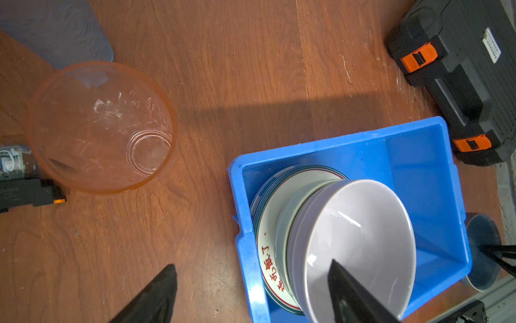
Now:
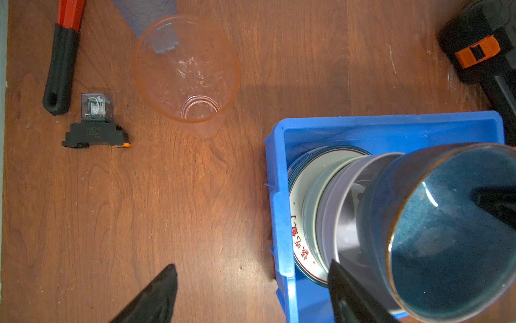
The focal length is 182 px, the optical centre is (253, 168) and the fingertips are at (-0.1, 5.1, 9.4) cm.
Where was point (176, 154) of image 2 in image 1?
[126, 199]
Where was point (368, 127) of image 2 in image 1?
[329, 149]
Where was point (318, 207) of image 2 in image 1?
[289, 237]
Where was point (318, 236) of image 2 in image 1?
[288, 267]
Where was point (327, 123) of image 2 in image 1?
[287, 153]
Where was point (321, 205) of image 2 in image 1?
[291, 235]
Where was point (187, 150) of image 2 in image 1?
[140, 193]
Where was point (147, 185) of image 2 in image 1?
[94, 242]
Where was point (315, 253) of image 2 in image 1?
[286, 283]
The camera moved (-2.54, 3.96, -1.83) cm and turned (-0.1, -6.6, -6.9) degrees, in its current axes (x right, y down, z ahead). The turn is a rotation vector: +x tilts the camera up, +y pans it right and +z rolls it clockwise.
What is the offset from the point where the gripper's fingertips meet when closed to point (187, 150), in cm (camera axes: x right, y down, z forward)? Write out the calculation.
Match in image 1: (140, 193)
Lens distortion: small, but non-square pixels can throw off triangulation
Estimated depth ≈ 28.0 cm
Right of the camera ≈ -10.1 cm
Down from the camera ≈ -2.5 cm
From the fingertips = (right, down, depth) − fingertips = (-10.1, -2.5, 28.0) − (-0.1, 5.1, 9.4) = (-10.0, -7.6, 18.6) cm
Would closing now pinch that exact spot? no
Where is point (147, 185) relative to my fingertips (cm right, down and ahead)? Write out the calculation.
Match in image 1: (94, 242)
Lens distortion: small, but non-square pixels can throw off triangulation
Estimated depth ≈ 26.9 cm
Right of the camera ≈ -15.7 cm
Down from the camera ≈ 2.3 cm
From the fingertips = (right, down, depth) − fingertips = (-15.7, 2.3, 26.9) − (-0.1, 5.1, 9.4) = (-15.6, -2.8, 17.5) cm
Would closing now pinch that exact spot? no
